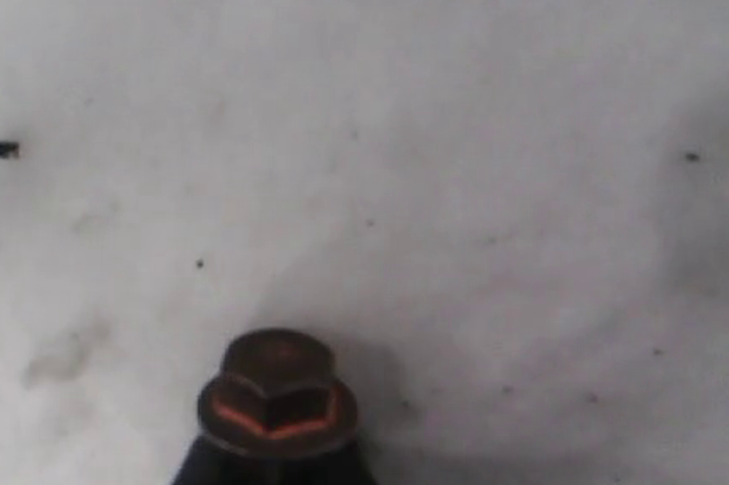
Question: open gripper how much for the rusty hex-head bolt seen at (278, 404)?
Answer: Looks like 0.020 metres.

